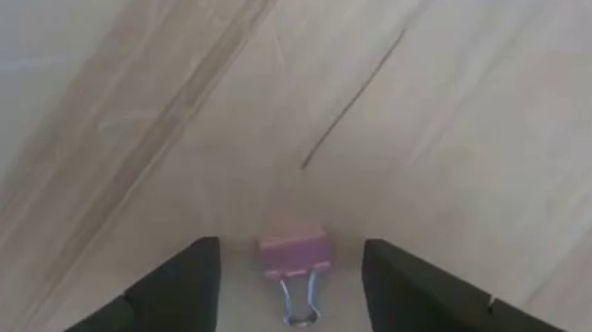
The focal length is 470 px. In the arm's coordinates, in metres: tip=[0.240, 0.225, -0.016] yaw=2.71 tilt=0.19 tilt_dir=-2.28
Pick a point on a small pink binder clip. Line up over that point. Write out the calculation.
Small pink binder clip: pixel (293, 259)
Where the gripper would land: (295, 272)
Offset right in the picture ≈ -0.001 m
Offset up in the picture ≈ 0.005 m
Picture right, in the arm's axes = (cos(yaw), sin(yaw)) = (cos(2.71), sin(2.71)) = (-0.908, 0.418)
Picture up, in the arm's axes = (-sin(yaw), cos(yaw)) = (-0.418, -0.908)
Move = offset right * picture right + offset up * picture up = -0.001 * (-0.908, 0.418) + 0.005 * (-0.418, -0.908) = (-0.001, -0.005) m
Goal = tip + move = (0.240, 0.225) + (-0.001, -0.005) = (0.239, 0.220) m
Distance to move = sqrt((-0.001)^2 + (-0.005)^2) = 0.005 m
Already lined up (within 0.02 m)? 0.005 < 0.02, so yes
